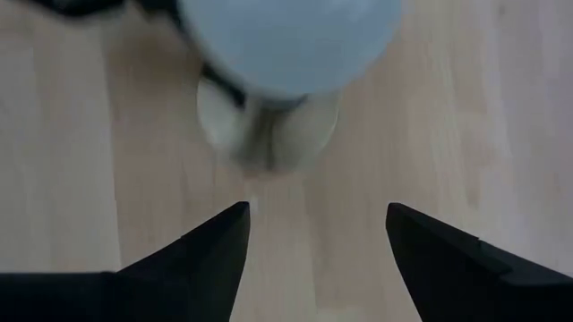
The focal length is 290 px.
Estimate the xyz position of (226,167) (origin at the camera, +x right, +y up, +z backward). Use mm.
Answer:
(-44, -4, -207)

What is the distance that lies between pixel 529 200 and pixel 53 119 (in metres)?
0.365

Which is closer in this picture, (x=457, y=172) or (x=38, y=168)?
(x=38, y=168)

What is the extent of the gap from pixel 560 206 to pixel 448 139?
0.113 metres

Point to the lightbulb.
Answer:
(286, 36)

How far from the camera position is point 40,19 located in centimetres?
19.7

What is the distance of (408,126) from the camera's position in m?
0.227

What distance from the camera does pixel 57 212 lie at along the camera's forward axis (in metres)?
0.192

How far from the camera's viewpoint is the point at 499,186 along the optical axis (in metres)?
0.234

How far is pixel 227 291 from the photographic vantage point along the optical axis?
8.6 centimetres

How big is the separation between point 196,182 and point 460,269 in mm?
174

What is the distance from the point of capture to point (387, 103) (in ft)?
0.741

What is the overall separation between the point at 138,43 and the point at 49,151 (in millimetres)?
95

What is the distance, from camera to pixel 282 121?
215 mm

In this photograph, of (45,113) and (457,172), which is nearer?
(45,113)

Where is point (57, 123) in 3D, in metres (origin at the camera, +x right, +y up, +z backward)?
(-0.156, 0.026, -0.195)

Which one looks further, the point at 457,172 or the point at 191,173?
the point at 457,172

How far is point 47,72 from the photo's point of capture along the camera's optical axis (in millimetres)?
196
